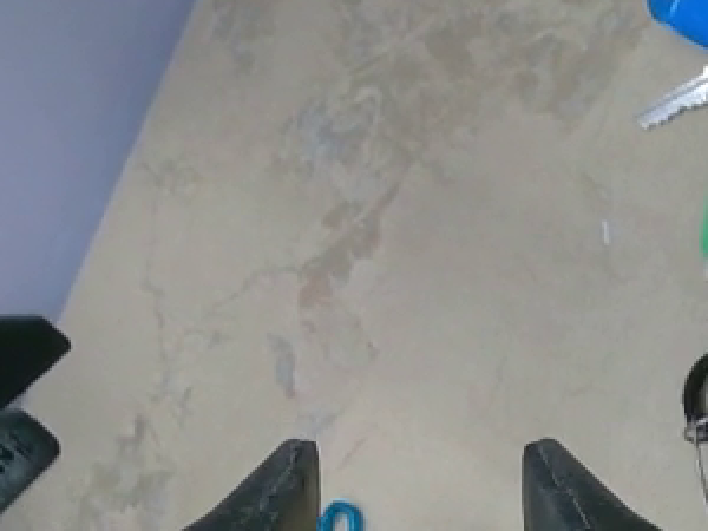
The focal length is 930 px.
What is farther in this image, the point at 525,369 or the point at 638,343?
the point at 525,369

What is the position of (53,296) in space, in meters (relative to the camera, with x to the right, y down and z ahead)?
(-0.221, 0.024, 0.702)

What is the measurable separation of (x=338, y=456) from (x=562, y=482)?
0.877 feet

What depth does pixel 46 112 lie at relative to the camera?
2.159ft

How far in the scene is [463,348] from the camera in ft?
1.105

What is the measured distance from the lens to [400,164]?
15.86 inches

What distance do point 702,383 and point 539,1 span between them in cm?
17.6

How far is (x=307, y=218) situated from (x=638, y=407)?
0.218 m

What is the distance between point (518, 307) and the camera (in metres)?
0.322

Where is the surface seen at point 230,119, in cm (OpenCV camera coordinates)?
(-7.0, -8.2, 54.8)

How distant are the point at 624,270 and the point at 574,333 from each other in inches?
1.02

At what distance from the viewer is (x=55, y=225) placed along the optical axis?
687 mm

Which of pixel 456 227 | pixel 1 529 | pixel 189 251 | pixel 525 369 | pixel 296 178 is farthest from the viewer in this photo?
pixel 1 529

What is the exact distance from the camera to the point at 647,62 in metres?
0.309

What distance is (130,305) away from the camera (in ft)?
1.919

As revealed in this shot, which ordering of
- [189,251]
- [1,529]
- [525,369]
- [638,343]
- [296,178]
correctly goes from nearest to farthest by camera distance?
[638,343] < [525,369] < [296,178] < [189,251] < [1,529]

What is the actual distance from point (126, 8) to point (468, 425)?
1.479 ft

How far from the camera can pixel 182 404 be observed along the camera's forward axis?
0.493 meters

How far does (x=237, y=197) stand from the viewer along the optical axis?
51.2cm

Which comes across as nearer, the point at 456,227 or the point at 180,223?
the point at 456,227

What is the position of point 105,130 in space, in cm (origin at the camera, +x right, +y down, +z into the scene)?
(-17.4, -9.3, 67.9)

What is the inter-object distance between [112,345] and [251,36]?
0.206 metres
